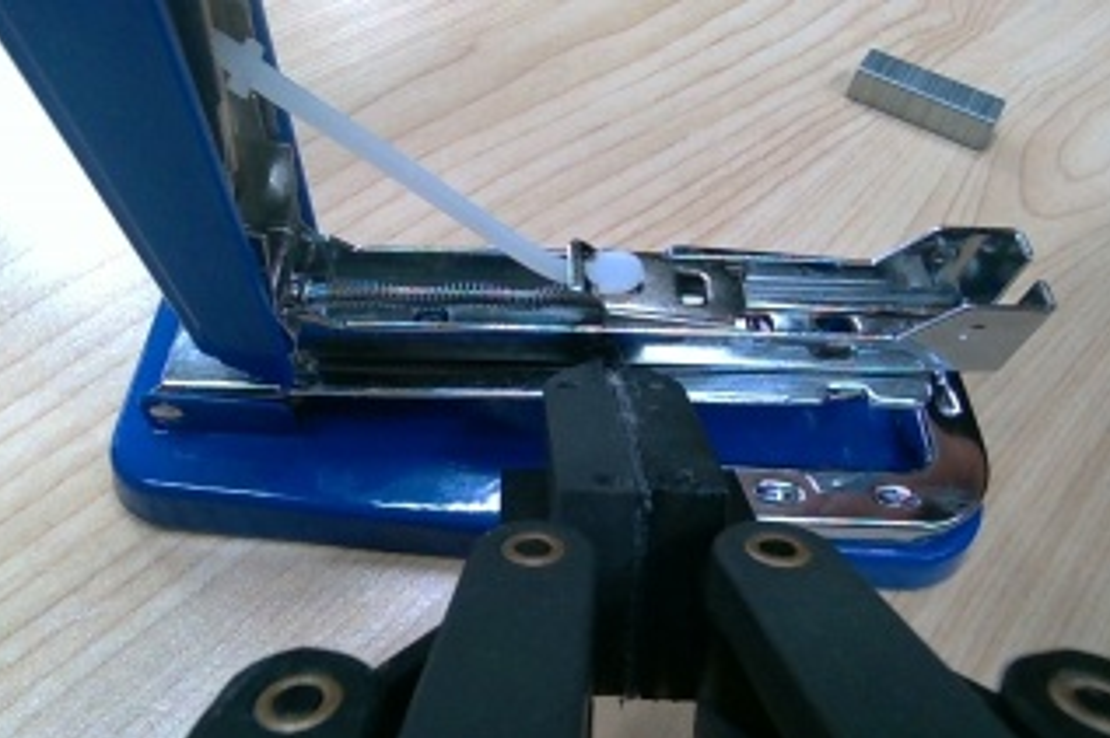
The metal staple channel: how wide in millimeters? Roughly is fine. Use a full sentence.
To grasp the metal staple channel, the gripper must open about 14 millimetres.
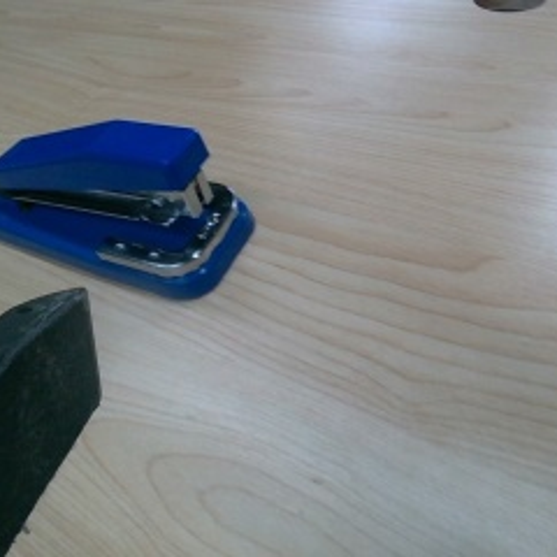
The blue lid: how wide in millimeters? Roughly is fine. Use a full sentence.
To grasp the blue lid, the gripper must open about 26 millimetres.
